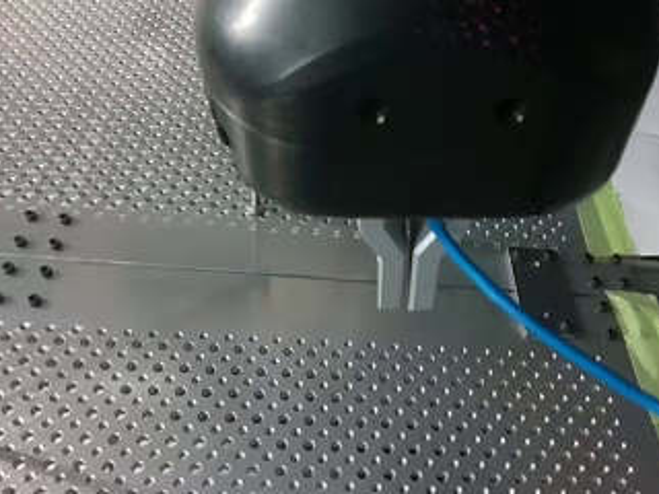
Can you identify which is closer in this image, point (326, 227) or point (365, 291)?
point (365, 291)

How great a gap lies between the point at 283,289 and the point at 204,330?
0.254 feet

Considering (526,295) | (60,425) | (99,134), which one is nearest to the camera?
(60,425)

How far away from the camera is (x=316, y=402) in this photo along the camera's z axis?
0.487m

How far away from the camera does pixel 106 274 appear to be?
54.9 cm

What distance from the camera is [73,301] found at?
20.82 inches

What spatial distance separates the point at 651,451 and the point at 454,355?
0.173 meters

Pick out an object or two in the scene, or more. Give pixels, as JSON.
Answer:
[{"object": "thin blue cable", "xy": [637, 394]}]

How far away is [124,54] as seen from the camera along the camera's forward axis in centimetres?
75.1

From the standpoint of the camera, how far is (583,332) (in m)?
0.553

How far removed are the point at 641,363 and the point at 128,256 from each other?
1.514 ft

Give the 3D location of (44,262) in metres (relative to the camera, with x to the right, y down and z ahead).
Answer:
(-0.244, 0.014, 0.552)

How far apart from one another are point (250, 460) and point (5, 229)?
30.8cm

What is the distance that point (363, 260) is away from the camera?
1.919 ft

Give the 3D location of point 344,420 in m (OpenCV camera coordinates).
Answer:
(0.012, 0.135, 0.480)

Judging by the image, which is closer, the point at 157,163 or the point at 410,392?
the point at 410,392

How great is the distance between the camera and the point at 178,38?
783mm

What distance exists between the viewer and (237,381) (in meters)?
0.493
